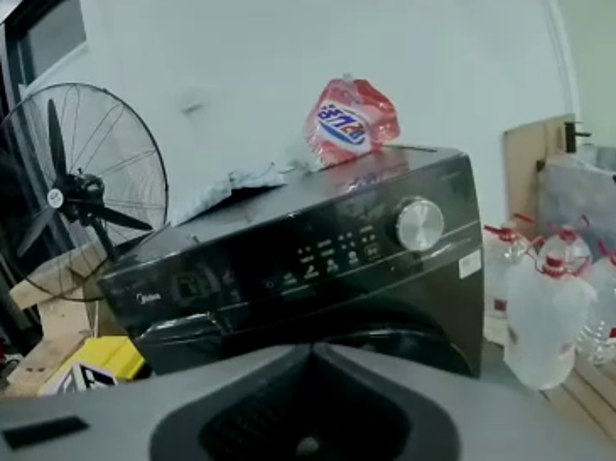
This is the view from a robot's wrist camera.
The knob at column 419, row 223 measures 6.5cm across.
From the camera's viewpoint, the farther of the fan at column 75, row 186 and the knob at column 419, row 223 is the fan.
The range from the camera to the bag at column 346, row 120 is 54.2cm.
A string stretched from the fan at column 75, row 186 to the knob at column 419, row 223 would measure 105.4cm.
